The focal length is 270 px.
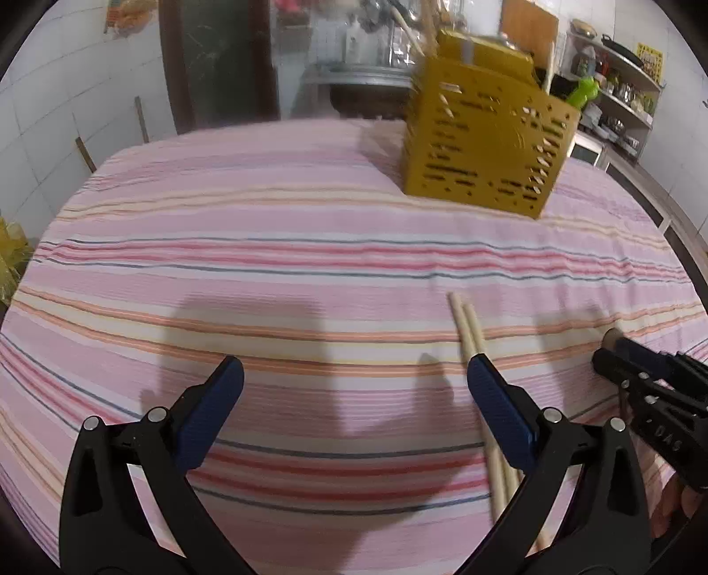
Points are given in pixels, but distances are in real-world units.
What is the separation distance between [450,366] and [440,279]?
61 millimetres

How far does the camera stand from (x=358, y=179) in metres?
0.242

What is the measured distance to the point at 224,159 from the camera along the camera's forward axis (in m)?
0.268

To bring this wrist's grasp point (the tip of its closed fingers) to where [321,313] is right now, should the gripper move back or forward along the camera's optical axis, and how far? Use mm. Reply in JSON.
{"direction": "forward", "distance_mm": 23}

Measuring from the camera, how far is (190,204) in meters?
0.214

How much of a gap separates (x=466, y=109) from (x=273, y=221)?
176 mm

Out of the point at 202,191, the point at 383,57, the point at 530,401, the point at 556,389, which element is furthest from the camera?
the point at 383,57

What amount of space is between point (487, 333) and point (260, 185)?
22.2 cm

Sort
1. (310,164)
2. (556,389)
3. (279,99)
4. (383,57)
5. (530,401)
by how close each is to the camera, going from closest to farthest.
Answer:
(530,401) < (556,389) < (310,164) < (383,57) < (279,99)

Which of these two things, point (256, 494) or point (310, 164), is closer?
point (256, 494)

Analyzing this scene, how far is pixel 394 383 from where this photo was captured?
5.09 inches

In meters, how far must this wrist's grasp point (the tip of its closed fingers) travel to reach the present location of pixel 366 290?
0.046

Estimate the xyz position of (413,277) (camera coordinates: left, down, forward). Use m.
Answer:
(-0.038, -0.003, 0.173)

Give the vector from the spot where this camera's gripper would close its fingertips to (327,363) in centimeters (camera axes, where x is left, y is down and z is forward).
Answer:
(1.3, 0.7, 0.4)

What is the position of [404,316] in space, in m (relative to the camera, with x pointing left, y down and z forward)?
(-0.029, 0.020, 0.155)

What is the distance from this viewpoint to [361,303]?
0.522 ft

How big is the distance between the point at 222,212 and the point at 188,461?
0.646ft

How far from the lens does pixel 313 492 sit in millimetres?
93

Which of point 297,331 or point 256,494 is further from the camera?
point 297,331

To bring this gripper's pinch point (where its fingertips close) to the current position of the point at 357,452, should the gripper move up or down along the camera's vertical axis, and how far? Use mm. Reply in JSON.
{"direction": "down", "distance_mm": 43}

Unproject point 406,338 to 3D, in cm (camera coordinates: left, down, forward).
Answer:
(-2.9, 3.1, 14.6)

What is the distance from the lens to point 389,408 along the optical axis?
12.1cm

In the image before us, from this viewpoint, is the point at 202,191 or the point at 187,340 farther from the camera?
the point at 202,191

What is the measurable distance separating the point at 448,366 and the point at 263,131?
358mm

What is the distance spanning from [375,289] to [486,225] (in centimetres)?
12.1

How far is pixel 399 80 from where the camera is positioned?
0.719 meters

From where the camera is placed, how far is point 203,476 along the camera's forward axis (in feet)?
0.297
